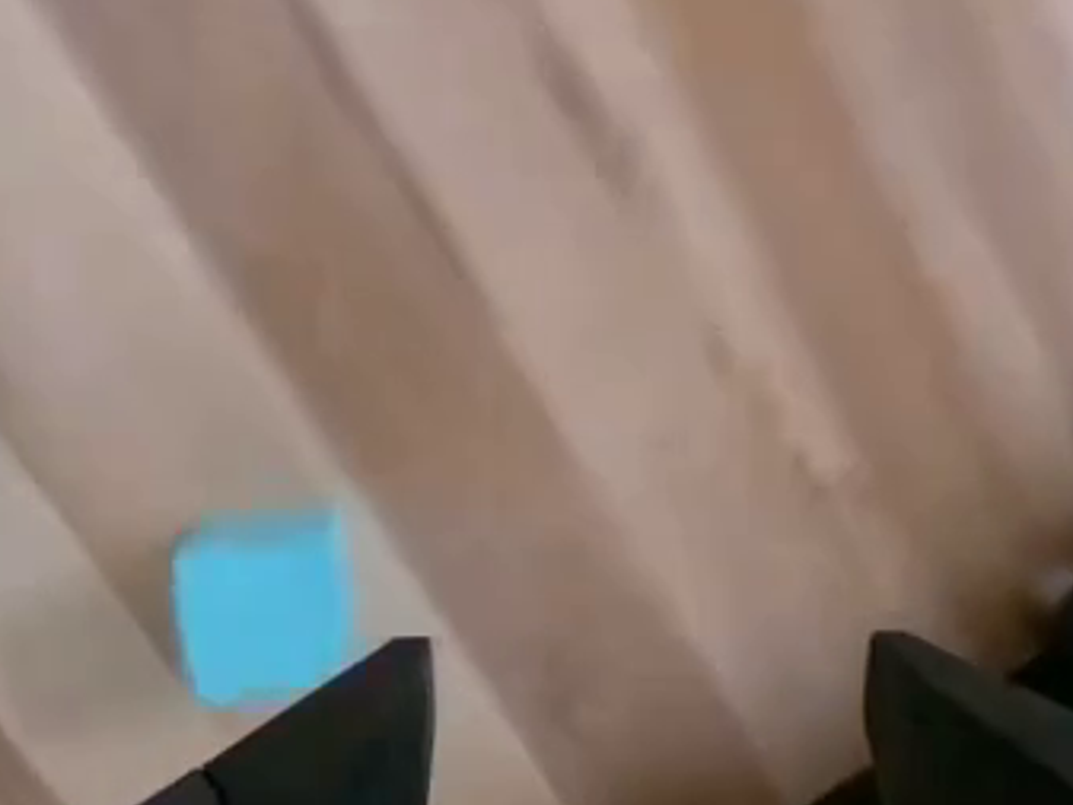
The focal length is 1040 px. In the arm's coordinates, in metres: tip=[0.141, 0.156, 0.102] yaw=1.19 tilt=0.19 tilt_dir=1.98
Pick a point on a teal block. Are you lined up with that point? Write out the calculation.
Teal block: at (265, 564)
Spot straight below the gripper: (539, 465)
Gap right in the picture: about -0.054 m
Gap up in the picture: about -0.011 m
Picture right, in the arm's axes = (cos(yaw), sin(yaw)) = (cos(1.19), sin(1.19)) = (0.372, 0.928)
Picture up, in the arm's axes = (-sin(yaw), cos(yaw)) = (-0.928, 0.372)
Move = gap right * picture right + gap up * picture up = -0.054 * (0.372, 0.928) + (-0.011) * (-0.928, 0.372) = (-0.010, -0.054) m
New position = tip + move = (0.141, 0.156) + (-0.010, -0.054) = (0.131, 0.102) m
Distance to move = sqrt((-0.010)^2 + (-0.054)^2) = 0.055 m
Lined up (within 0.02 m)? 0.055 >= 0.02, so no
